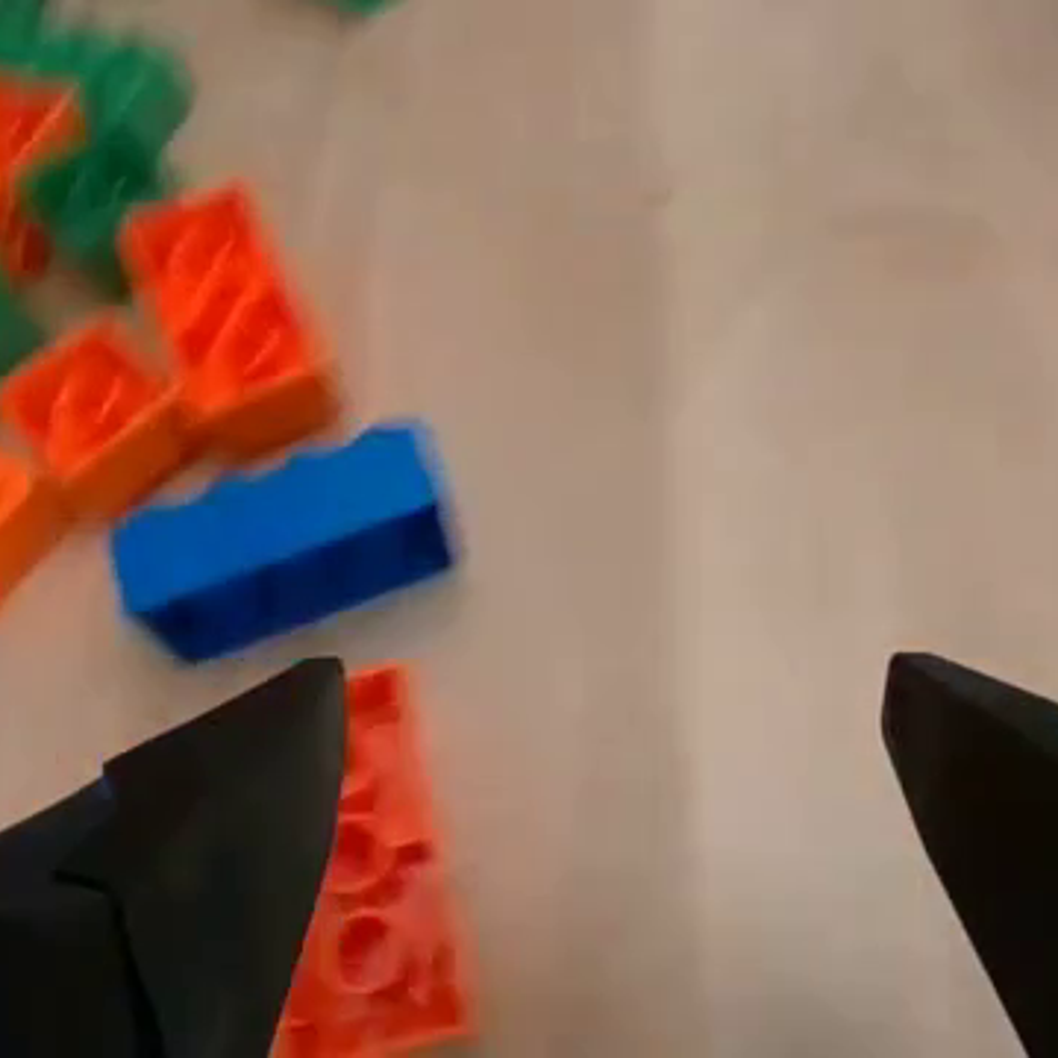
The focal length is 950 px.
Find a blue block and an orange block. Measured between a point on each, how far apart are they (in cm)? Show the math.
Blue block: pixel (286, 542), depth ≈ 18.6 cm
Orange block: pixel (371, 880), depth ≈ 16.6 cm
Gap across the image ≈ 6.2 cm
Depth gap = 18.6 − 16.6 = 2.0 cm
Total distance = √(gap across the image² + depth gap²) = √(6.2² + 2.0²) = 6.5 cm
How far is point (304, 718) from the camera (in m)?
0.088
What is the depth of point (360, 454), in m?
0.193
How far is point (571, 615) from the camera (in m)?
0.211
